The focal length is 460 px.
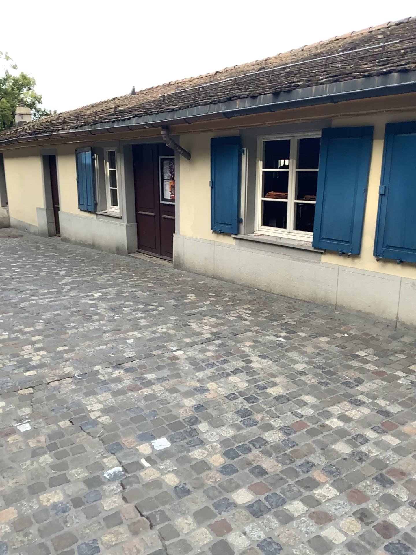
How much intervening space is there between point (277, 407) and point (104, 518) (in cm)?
137

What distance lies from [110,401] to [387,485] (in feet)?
5.83

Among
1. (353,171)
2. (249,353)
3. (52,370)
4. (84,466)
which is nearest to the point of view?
(84,466)

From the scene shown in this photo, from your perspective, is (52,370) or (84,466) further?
(52,370)

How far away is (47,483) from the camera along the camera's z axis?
232 centimetres

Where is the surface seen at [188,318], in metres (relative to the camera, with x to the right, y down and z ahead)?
(-0.20, 0.51, 4.96)

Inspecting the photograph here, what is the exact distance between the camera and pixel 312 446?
2.64 meters

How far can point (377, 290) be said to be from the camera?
179 inches

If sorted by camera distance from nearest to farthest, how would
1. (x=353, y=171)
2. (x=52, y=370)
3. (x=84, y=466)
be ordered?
(x=84, y=466), (x=52, y=370), (x=353, y=171)

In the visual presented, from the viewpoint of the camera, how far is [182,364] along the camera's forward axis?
374 centimetres

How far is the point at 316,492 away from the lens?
2273 mm

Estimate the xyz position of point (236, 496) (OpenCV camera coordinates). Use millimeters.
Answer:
(142, 1096, 2242)

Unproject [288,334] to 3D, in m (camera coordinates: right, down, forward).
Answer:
(0.78, 0.60, 4.42)

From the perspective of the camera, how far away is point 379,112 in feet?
13.3

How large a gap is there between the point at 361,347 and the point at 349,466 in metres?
1.76

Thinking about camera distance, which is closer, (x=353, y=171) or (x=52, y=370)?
(x=52, y=370)

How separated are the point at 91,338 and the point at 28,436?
1653mm

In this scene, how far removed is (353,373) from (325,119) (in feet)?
8.78

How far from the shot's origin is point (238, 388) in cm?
333

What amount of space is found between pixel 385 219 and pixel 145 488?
3.28 metres

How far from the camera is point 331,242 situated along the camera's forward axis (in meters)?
4.86

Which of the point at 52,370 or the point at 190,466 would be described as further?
the point at 52,370

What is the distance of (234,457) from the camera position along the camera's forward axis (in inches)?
100
